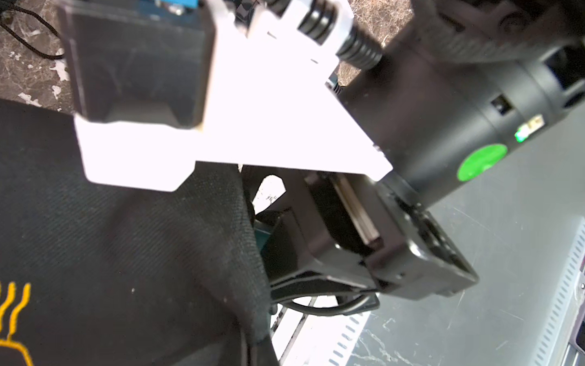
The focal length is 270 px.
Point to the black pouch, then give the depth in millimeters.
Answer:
(55, 226), 90 millimeters

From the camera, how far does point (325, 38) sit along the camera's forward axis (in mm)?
77

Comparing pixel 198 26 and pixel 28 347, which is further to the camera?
pixel 28 347

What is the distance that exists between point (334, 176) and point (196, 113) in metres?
0.053

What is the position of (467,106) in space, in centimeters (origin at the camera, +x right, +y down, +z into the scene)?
(4.9, -2.1, 8.8)

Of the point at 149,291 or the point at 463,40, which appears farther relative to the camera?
the point at 149,291

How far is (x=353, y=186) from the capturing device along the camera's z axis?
0.090 meters

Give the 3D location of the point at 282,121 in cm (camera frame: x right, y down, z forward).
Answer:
(-0.3, -1.6, 7.4)

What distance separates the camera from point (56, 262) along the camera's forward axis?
0.094 metres

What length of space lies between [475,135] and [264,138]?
0.208 ft

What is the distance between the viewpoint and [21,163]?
8.3 cm

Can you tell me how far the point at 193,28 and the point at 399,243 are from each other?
0.226 ft

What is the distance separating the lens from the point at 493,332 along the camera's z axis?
502mm

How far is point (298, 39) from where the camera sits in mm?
75

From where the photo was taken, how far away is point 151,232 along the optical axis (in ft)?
0.313

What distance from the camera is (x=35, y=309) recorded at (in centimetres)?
9.8

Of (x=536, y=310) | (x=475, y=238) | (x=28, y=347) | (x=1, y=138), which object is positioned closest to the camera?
(x=1, y=138)
